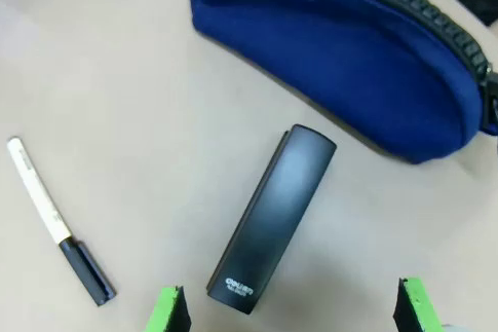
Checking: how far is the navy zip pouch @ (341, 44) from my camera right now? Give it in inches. 8.6 in
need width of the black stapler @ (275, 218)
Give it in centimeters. 3.0 cm
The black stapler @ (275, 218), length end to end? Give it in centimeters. 11.1 cm
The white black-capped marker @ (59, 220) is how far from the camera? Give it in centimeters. 22.6 cm
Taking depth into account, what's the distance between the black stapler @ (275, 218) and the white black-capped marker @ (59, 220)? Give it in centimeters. 14.7 cm
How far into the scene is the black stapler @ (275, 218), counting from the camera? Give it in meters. 0.206 m
